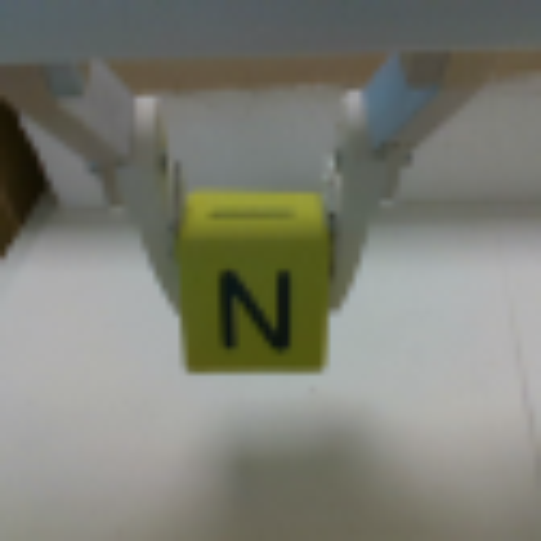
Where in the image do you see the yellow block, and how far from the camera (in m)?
(254,286), 0.192 m

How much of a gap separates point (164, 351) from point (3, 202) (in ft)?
0.396

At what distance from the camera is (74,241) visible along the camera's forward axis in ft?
0.991

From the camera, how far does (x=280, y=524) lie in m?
0.195

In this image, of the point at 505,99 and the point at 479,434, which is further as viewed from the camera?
the point at 505,99

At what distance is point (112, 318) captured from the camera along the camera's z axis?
26.6 cm

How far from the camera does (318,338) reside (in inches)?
7.99

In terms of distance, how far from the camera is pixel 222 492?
206 millimetres

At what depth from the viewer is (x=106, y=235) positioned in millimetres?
305

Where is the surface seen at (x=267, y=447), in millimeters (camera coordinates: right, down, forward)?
(-3, 56, 217)

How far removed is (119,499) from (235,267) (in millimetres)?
81

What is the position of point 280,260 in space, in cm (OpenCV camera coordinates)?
(0.1, -0.3, 18.8)

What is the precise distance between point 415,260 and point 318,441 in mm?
92

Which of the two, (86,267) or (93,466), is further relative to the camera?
(86,267)

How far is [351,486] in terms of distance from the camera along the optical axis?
0.203 metres

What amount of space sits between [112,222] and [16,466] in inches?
4.97

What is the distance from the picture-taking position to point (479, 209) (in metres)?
0.292

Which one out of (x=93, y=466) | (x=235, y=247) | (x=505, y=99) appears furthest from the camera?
(x=505, y=99)
